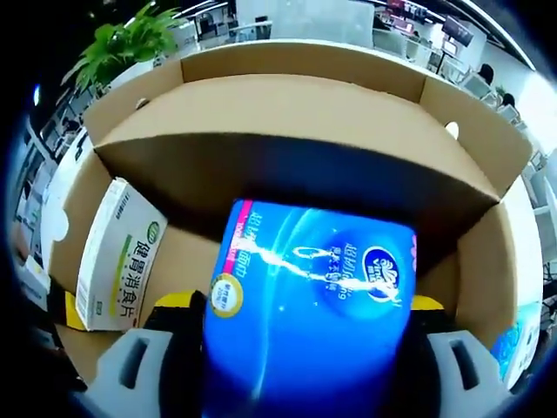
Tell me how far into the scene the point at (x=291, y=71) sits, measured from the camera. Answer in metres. 0.142 metres
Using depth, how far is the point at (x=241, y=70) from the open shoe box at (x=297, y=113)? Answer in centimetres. 14.1 centimetres
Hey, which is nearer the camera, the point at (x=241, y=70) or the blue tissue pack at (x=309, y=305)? The blue tissue pack at (x=309, y=305)
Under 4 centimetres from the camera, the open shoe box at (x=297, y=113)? Nope
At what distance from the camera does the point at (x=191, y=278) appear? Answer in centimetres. 12.2 centimetres
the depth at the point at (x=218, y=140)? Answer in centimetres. 6.5 centimetres
